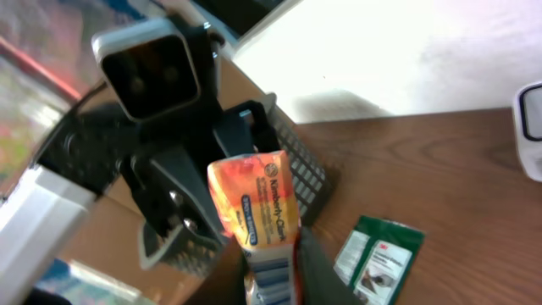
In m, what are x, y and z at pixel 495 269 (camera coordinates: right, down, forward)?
(0.299, 0.156, 0.358)

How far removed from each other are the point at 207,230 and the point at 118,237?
2.839ft

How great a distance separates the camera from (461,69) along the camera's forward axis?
48.6 cm

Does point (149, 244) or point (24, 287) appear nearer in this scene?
point (24, 287)

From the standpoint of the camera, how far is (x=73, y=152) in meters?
0.21

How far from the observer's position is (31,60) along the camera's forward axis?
2.604 feet

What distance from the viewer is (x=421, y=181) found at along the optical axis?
52.2 centimetres

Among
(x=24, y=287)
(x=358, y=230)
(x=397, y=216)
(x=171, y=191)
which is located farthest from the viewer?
(x=358, y=230)

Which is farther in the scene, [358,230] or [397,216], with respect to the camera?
[358,230]

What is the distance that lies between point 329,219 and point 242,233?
1.945 ft

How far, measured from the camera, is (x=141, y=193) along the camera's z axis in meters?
0.17

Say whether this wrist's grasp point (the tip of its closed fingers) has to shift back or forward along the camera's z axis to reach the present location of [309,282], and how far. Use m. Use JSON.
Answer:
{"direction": "back", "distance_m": 0.033}

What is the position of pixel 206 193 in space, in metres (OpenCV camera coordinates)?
(-0.029, 0.020, 0.128)

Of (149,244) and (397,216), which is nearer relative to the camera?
(397,216)

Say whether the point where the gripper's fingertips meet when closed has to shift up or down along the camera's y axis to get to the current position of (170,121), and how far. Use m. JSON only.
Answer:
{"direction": "up", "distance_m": 0.053}

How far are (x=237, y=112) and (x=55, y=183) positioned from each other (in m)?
0.16

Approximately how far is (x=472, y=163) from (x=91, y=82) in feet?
3.32

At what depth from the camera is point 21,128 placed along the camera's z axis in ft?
2.60

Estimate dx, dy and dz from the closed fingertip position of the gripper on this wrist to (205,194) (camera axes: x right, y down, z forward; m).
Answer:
(-0.029, -0.015, 0.033)

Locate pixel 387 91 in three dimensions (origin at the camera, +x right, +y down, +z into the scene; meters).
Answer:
(0.281, -0.142, 0.645)

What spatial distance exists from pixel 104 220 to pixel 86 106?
2.537ft

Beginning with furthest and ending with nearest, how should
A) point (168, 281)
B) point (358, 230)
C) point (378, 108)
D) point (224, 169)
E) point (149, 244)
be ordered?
point (168, 281), point (378, 108), point (149, 244), point (358, 230), point (224, 169)

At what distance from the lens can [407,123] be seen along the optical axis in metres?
0.65

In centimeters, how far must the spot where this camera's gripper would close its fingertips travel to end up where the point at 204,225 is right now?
7.8

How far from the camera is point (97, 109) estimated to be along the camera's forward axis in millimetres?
212

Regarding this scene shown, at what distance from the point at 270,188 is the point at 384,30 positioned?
1.786 ft

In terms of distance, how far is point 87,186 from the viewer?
0.737ft
